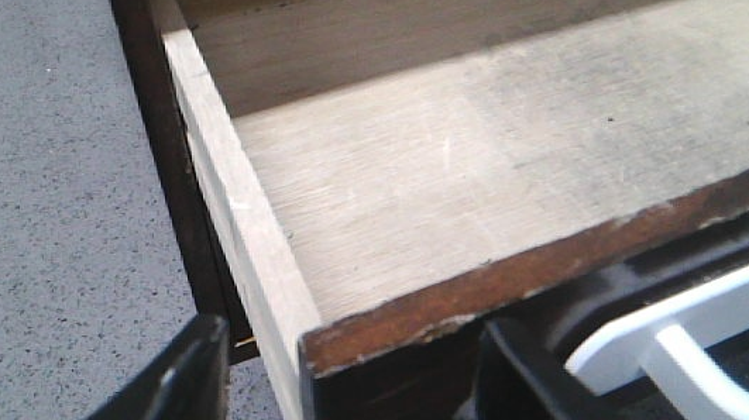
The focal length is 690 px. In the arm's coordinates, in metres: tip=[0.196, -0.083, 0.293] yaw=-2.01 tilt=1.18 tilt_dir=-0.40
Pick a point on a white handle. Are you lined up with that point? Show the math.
White handle: pixel (693, 351)
Where the gripper would land if it went straight down: (351, 365)
Gap right in the picture ≈ 0.071 m
Gap up in the picture ≈ 0.019 m
Picture right, in the arm's axes = (cos(yaw), sin(yaw)) = (cos(-2.01), sin(-2.01)) = (-0.425, -0.905)
Picture up, in the arm's axes = (-sin(yaw), cos(yaw)) = (0.905, -0.425)
Move = gap right × picture right + gap up × picture up = 0.071 × (-0.425, -0.905) + 0.019 × (0.905, -0.425) = (-0.013, -0.072) m
Target = tip + move = (0.196, -0.083) + (-0.013, -0.072) = (0.183, -0.155) m
Length of the move = √((-0.013)² + (-0.072)²) = 0.073 m
Lined up (within 0.02 m)? 0.073 ≥ 0.02, so no
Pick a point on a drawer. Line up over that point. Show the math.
Drawer: pixel (494, 141)
Where the gripper would land if it went straight down: (351, 365)
Gap right in the picture ≈ 0.049 m
Gap up in the picture ≈ 0.135 m
Picture right, in the arm's axes = (cos(yaw), sin(yaw)) = (cos(-2.01), sin(-2.01)) = (-0.425, -0.905)
Picture up, in the arm's axes = (-sin(yaw), cos(yaw)) = (0.905, -0.425)
Move = gap right × picture right + gap up × picture up = 0.049 × (-0.425, -0.905) + 0.135 × (0.905, -0.425) = (0.101, -0.102) m
Target = tip + move = (0.196, -0.083) + (0.101, -0.102) = (0.297, -0.185) m
Length of the move = √(0.101² + (-0.102)²) = 0.144 m
Already lined up (within 0.02 m)? 0.144 ≥ 0.02, so no
